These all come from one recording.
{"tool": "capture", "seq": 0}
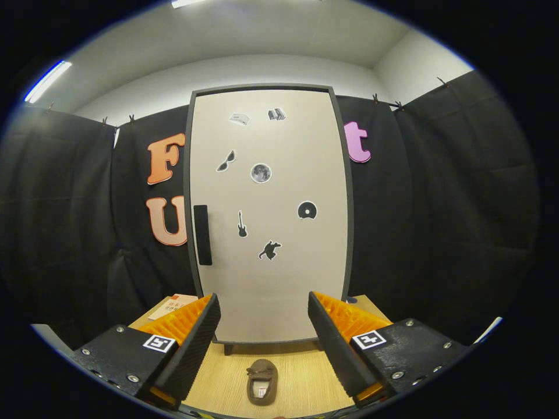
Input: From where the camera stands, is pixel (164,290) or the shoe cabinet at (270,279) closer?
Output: shoe cabinet at (270,279)
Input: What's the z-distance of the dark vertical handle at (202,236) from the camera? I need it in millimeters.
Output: 357
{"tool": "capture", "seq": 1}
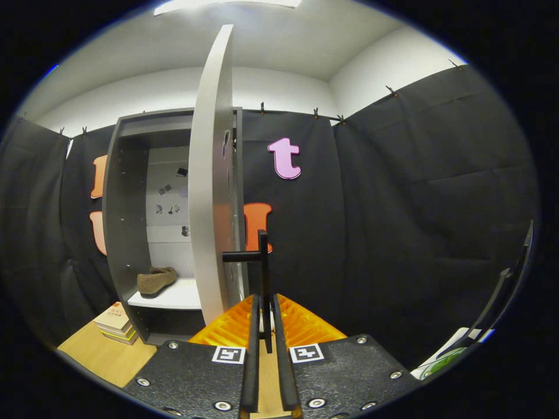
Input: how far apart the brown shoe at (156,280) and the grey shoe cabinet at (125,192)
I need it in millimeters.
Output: 340
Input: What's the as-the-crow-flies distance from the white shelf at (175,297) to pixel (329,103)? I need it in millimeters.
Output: 1702
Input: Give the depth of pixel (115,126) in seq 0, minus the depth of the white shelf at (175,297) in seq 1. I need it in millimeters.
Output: 461
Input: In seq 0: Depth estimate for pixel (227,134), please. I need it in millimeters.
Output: 386
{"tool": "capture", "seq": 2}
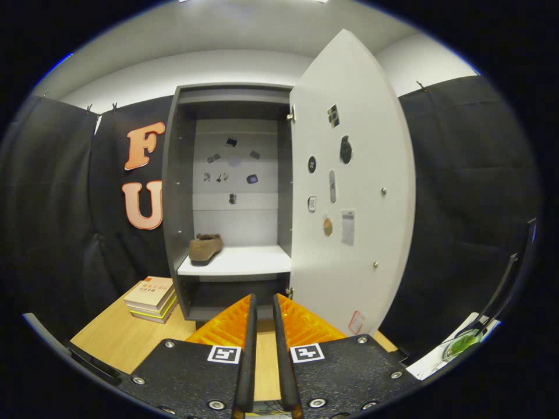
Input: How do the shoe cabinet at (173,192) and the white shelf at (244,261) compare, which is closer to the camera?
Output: shoe cabinet
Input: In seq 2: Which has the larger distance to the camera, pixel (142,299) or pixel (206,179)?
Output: pixel (206,179)
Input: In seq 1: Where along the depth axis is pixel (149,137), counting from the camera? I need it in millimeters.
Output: 465
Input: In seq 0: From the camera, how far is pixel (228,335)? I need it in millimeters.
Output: 405
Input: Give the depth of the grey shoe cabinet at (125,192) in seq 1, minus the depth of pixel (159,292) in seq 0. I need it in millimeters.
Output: -491
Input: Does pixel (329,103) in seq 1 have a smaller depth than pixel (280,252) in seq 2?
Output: no
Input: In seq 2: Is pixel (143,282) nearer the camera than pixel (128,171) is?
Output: yes
